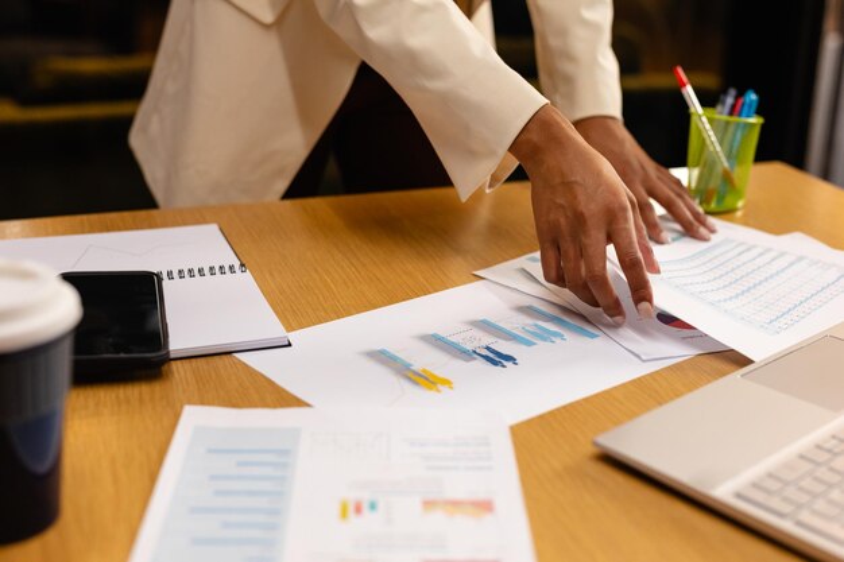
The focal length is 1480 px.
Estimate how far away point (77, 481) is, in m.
0.944
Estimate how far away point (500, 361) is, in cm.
109.1
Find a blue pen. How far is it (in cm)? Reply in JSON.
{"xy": [739, 132], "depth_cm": 143.7}
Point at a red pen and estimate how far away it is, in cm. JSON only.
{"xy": [703, 124], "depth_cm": 143.6}
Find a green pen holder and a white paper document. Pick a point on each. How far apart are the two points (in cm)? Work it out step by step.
Green pen holder: at (712, 167), depth ≈ 145.3 cm
White paper document: at (455, 355), depth ≈ 109.9 cm
Gap in the image plane ≈ 30.9 cm
Depth gap = 145.3 - 109.9 = 35.4 cm
Distance = √(gap in the image plane² + depth gap²) = √(30.9² + 35.4²) = 47.0 cm
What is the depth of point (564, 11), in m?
1.508
